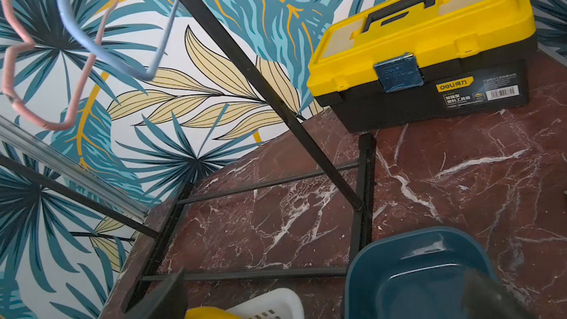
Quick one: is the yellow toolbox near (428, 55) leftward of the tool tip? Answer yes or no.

No.

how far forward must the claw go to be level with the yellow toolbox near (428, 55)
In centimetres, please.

To be level with the yellow toolbox near (428, 55), the gripper must still advance 34.9 cm.

